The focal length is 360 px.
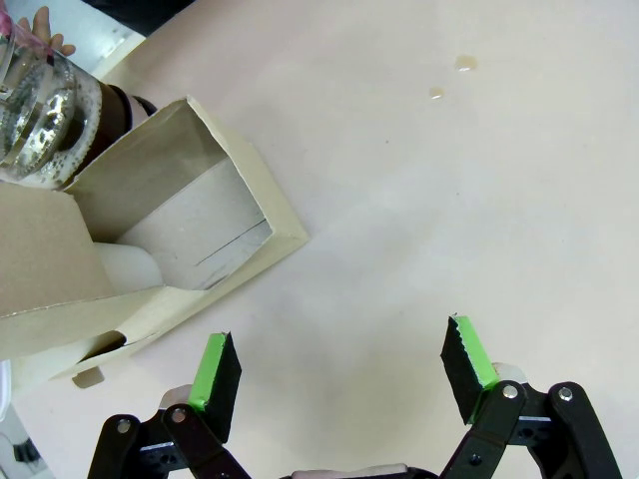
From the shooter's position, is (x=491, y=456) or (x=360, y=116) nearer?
(x=491, y=456)

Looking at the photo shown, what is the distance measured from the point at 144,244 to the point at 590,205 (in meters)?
0.341

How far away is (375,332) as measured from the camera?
232 mm

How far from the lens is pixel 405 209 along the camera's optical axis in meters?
0.234

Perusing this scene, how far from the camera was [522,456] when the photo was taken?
0.688ft

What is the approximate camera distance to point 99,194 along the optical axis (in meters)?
0.193

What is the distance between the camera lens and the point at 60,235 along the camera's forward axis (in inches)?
5.50

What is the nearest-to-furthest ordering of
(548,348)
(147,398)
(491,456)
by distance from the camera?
1. (491,456)
2. (548,348)
3. (147,398)

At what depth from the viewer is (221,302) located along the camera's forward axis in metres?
0.249

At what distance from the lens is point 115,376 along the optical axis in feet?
0.853

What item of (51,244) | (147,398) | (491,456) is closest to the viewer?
(491,456)

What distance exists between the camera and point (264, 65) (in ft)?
0.836

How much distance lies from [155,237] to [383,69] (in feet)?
0.698

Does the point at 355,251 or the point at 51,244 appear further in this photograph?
the point at 355,251

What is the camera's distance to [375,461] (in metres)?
0.226

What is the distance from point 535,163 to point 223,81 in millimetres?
243

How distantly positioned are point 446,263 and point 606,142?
0.170 metres

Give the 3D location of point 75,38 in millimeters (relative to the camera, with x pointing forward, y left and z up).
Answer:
(1385, 1298, 1098)

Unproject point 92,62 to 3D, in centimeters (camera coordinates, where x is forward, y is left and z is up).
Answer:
(133.4, 108.5, 87.2)

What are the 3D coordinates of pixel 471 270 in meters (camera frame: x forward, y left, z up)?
(0.225, -0.101, -0.017)

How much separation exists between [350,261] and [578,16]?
30.5 centimetres

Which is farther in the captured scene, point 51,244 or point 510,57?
point 510,57

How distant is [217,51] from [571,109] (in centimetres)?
28.8
